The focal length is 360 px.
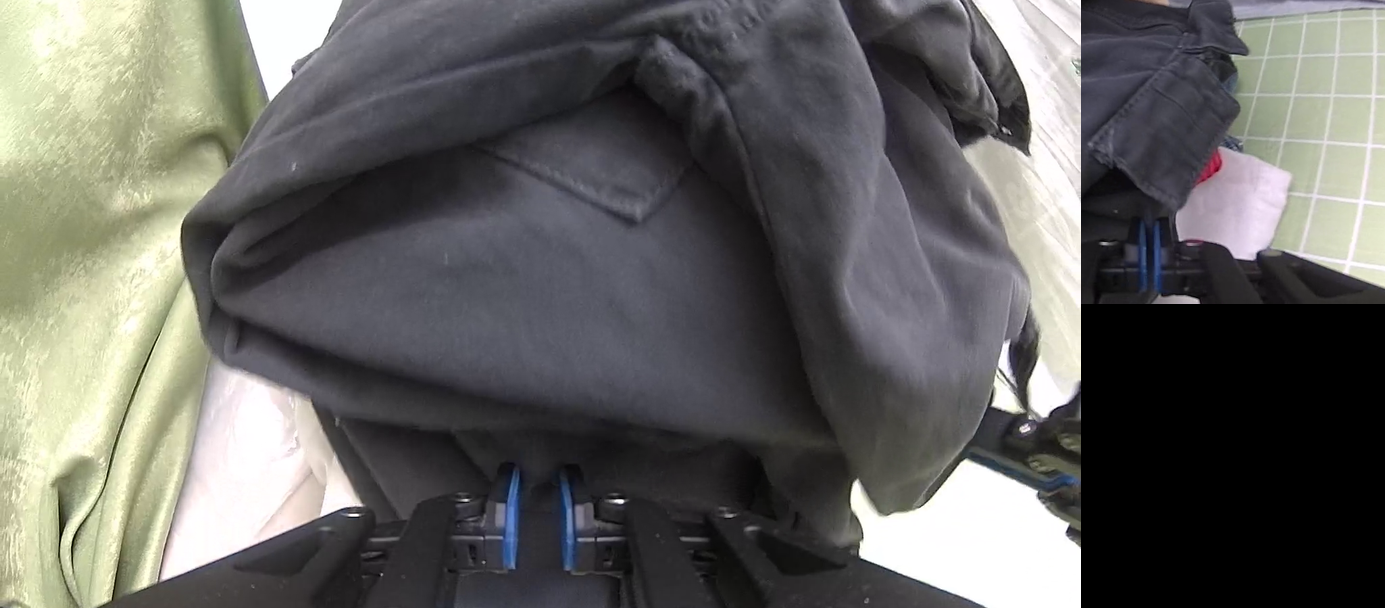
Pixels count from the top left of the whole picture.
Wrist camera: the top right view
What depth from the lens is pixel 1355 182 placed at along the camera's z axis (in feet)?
0.915

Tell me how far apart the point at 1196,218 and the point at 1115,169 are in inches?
4.90

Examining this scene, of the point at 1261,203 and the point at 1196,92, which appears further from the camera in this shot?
the point at 1261,203

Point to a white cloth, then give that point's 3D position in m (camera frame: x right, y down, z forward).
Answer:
(1238, 203), at (0.005, 0.039, 0.276)

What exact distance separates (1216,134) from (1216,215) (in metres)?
0.108

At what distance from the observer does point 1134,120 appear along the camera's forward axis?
0.153 meters

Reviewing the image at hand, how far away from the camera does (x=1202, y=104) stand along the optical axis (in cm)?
17.6

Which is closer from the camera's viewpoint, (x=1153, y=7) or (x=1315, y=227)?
(x=1153, y=7)

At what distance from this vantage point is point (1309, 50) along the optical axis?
35.0 centimetres

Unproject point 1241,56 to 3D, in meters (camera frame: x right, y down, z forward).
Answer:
(0.011, -0.101, 0.383)

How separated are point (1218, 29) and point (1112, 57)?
6.6 cm

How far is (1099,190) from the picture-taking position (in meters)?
0.149

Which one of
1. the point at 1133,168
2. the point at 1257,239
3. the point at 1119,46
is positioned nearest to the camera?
the point at 1133,168

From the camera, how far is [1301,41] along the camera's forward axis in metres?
0.358

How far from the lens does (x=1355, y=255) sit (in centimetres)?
25.5

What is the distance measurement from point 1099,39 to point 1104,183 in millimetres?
78

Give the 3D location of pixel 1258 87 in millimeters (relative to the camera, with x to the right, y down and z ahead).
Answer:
(26, -63, 357)

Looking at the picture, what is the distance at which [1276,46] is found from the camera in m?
0.370
